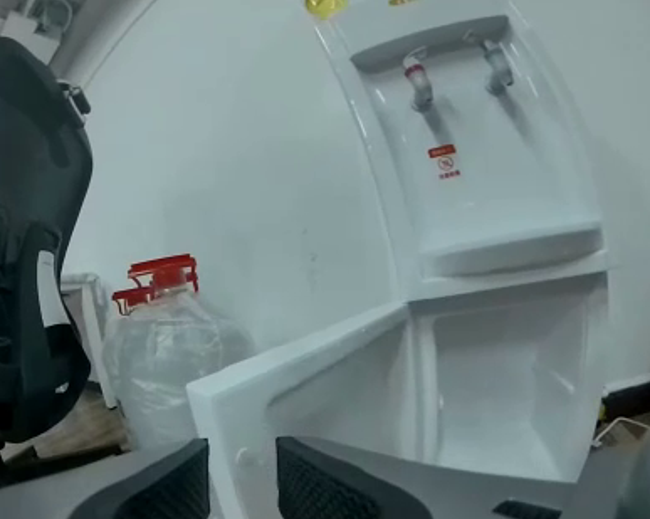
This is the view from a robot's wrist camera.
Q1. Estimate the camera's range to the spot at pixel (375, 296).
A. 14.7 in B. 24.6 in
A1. B. 24.6 in

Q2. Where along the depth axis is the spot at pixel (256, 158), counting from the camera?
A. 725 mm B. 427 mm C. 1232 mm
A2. A. 725 mm

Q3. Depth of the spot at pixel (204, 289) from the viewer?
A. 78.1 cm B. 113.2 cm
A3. A. 78.1 cm

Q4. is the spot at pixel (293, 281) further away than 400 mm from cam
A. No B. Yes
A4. B. Yes

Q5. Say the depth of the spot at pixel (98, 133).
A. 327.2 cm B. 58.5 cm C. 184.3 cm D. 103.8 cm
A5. D. 103.8 cm

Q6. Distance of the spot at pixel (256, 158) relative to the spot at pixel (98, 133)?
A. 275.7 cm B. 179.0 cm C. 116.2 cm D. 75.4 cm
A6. C. 116.2 cm

